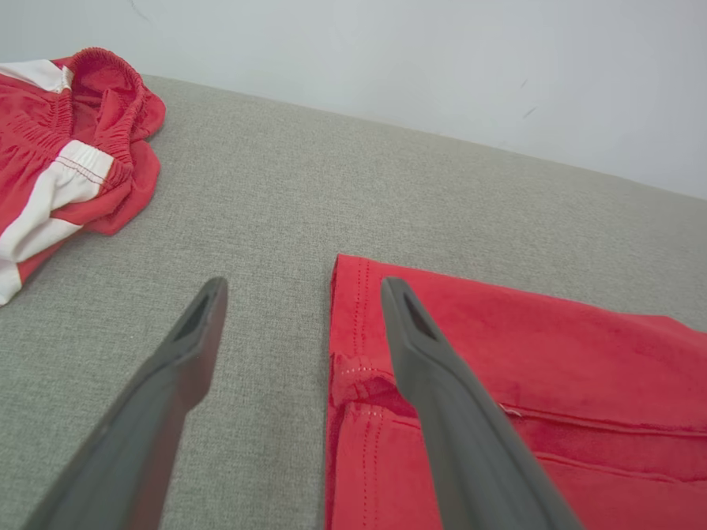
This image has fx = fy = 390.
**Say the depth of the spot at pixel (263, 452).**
16.4 centimetres.

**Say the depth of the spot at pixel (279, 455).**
16.5 centimetres.

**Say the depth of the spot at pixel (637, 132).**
64.5 centimetres.

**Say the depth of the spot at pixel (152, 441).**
6.1 centimetres.

